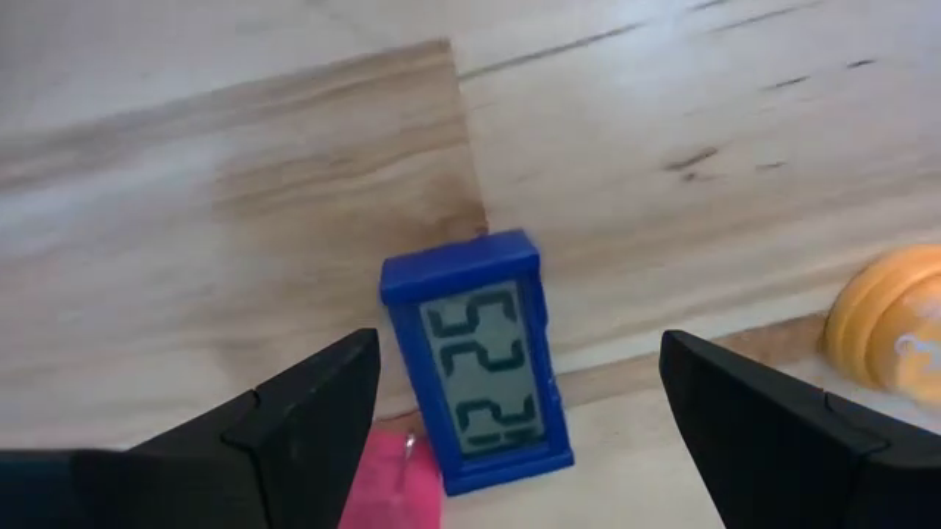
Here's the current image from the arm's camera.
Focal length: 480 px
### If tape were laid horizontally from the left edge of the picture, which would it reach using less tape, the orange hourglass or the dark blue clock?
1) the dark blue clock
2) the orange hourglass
1

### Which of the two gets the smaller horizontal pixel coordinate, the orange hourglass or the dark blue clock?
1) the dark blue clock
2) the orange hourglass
1

